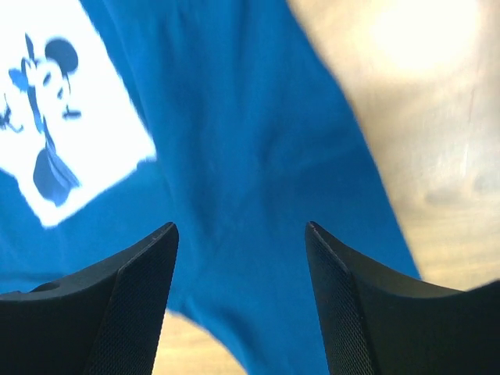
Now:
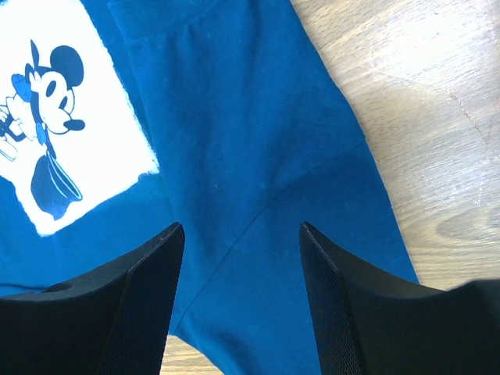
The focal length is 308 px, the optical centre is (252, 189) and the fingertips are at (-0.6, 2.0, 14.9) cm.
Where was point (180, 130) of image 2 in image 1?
[175, 114]
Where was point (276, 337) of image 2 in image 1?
[279, 314]
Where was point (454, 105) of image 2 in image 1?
[439, 79]
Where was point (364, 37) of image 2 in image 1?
[350, 16]
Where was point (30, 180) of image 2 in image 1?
[32, 171]
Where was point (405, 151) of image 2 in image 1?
[393, 125]
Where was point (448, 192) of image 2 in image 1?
[434, 163]
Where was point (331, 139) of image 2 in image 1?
[322, 121]
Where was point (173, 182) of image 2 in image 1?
[170, 166]
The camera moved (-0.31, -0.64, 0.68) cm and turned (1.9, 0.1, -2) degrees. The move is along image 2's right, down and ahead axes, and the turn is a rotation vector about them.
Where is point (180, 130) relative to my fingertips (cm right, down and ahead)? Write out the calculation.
Same point in image 1: (175, 114)
Lens distortion: small
Corrected for the turn = (175, 114) rotated by (-1.9, -0.1, 2) degrees = (177, 122)
Shift in y = 122 - 130 = -8 px, too small to triangulate
Depth ≈ 20.1 cm
Right of the camera = (x - centre x) * depth / focal length = (180 - 252) * 20.1 / 308 = -4.7 cm
Down from the camera = (y - centre y) * depth / focal length = (130 - 189) * 20.1 / 308 = -3.9 cm
Offset = (right, down, depth) - fingertips = (-4.7, -3.9, 20.1) - (-0.6, 2.0, 14.9) = (-4.1, -5.9, 5.2) cm
Between the fingers? no
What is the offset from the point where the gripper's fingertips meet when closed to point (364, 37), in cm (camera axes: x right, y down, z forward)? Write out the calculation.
Same point in image 1: (350, 16)
Lens distortion: small
Corrected for the turn = (350, 16) rotated by (-1.9, -0.1, 2) degrees = (353, 33)
Shift in x = 353 - 364 = -11 px
Pixels from centre = 353 - 252 = 101 px
Depth = (focal length * move right - pixels from centre * move ahead) / shift = (308 * (-0.31) - 101 * 0.68) / (-11) = (-95.48 - 68.68) / (-11) = -164.16 / (-11) = 14.9 cm
Right of the camera = (x - centre x) * depth / focal length = (364 - 252) * 14.9 / 308 = 5.4 cm
Down from the camera = (y - centre y) * depth / focal length = (37 - 189) * 14.9 / 308 = -7.4 cm
Offset = (right, down, depth) - fingertips = (5.4, -7.4, 14.9) - (-0.6, 2.0, 14.9) = (6.0, -9.4, 0.0) cm
Between the fingers? no
